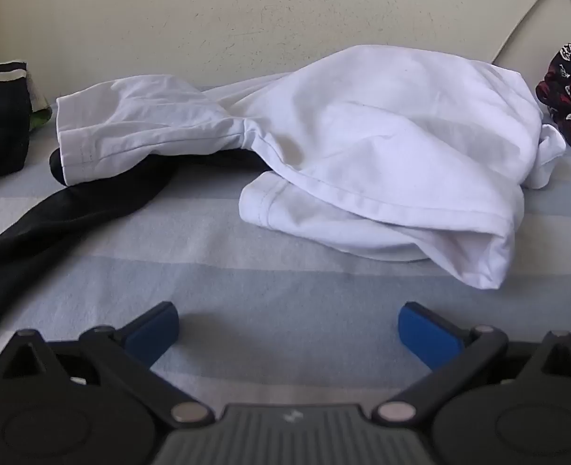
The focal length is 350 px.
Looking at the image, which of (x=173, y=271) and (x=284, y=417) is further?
(x=173, y=271)

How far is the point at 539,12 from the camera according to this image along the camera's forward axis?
0.309 m

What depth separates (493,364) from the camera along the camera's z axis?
7.5 centimetres

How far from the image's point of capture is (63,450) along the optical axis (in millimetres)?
42

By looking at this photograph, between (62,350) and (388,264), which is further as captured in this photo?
(388,264)

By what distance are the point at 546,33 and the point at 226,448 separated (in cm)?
56.1

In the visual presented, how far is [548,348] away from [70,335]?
195 millimetres

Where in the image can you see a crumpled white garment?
[378,138]

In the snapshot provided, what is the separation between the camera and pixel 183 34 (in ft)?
1.353

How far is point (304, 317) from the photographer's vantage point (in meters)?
0.158

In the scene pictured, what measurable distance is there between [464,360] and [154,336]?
101mm

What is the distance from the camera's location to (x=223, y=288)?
0.562 ft

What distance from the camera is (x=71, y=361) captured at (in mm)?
80

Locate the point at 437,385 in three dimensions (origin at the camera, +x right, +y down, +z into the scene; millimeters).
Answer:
(33, 34, 66)

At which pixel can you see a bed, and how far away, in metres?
[282, 310], 0.161 metres

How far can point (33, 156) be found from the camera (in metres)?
0.297

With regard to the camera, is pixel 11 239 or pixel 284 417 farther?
pixel 11 239

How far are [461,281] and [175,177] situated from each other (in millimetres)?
204

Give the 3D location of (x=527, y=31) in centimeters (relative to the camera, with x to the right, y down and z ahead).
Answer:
(33.3, -27.4, 33.2)

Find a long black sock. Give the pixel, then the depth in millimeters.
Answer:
(49,232), 184 millimeters
